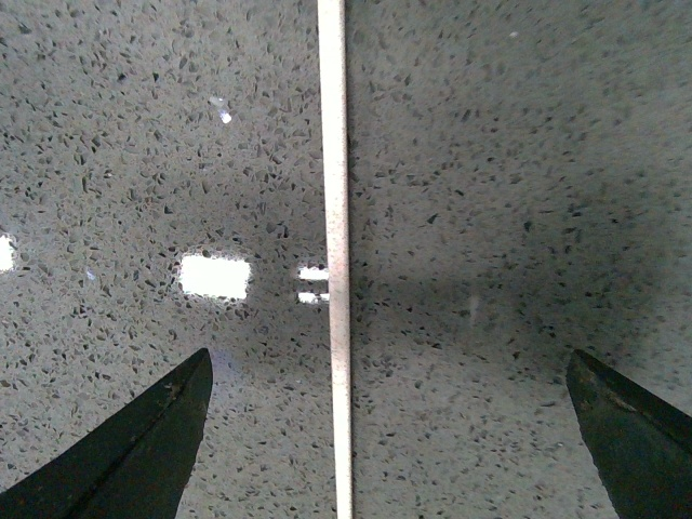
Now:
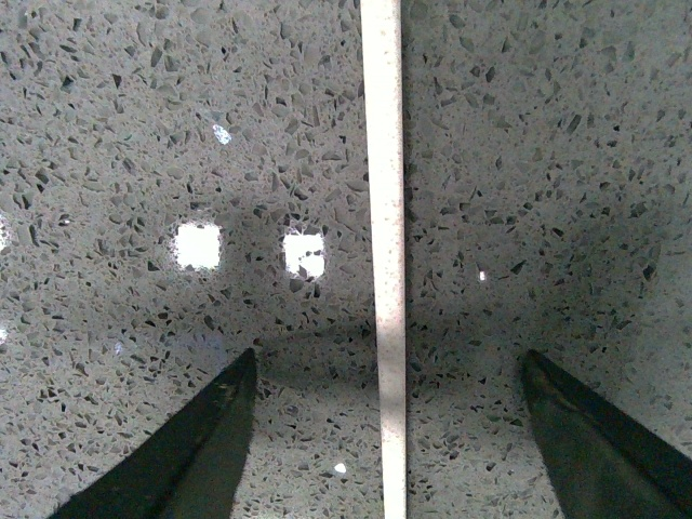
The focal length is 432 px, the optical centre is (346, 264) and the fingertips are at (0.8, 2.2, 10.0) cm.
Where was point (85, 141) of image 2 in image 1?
[129, 117]
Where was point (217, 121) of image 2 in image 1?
[222, 107]
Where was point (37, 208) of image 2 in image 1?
[89, 164]
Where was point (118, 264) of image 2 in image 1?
[143, 208]
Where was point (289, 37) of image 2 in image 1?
[272, 52]
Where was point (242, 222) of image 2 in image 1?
[235, 178]
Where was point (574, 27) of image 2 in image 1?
[462, 51]
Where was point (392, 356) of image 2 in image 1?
[338, 284]
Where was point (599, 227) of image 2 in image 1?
[489, 190]
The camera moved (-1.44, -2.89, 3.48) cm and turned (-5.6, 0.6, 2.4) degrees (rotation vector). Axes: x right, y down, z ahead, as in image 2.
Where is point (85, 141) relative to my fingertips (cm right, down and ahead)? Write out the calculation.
Same point in image 1: (129, 117)
Lens distortion: small
Without the rotation = (129, 117) rotated by (5.6, -0.6, -2.4) degrees = (108, 77)
Shift in y = 77 − 141 = -64 px
Pixels from centre = 77 − 264 = -187 px
Depth = (focal length × move down − pixels from centre × move ahead) ÷ shift = (432 × (-2.89) − (-187) × 3.48) ÷ (-64) = (-1248.48 − (-650.76)) ÷ (-64) = -597.72 ÷ (-64) = 9.3 cm
Right of the camera = (x − centre x) × depth ÷ focal length = (85 − 346) × 9.3 ÷ 432 = -5.6 cm
Down from the camera = (y − centre y) × depth ÷ focal length = (141 − 264) × 9.3 ÷ 432 = -2.6 cm
Offset = (right, down, depth) − fingertips = (-5.6, -2.6, 9.3) − (0.8, 2.2, 10.0) = (-6.4, -4.8, -0.7) cm
Between the fingers? no
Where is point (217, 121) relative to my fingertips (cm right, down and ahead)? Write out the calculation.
Same point in image 1: (222, 107)
Lens distortion: small
Without the rotation = (222, 107) rotated by (5.6, -0.6, -2.4) degrees = (204, 62)
Shift in y = 62 − 121 = -59 px
Pixels from centre = 62 − 264 = -202 px
Depth = (focal length × move down − pixels from centre × move ahead) ÷ shift = (432 × (-2.89) − (-202) × 3.48) ÷ (-59) = (-1248.48 − (-702.96)) ÷ (-59) = -545.52 ÷ (-59) = 9.2 cm
Right of the camera = (x − centre x) × depth ÷ focal length = (217 − 346) × 9.2 ÷ 432 = -2.7 cm
Down from the camera = (y − centre y) × depth ÷ focal length = (121 − 264) × 9.2 ÷ 432 = -3.0 cm
Offset = (right, down, depth) − fingertips = (-2.7, -3.0, 9.2) − (0.8, 2.2, 10.0) = (-3.5, -5.2, -0.8) cm
Between the fingers? no
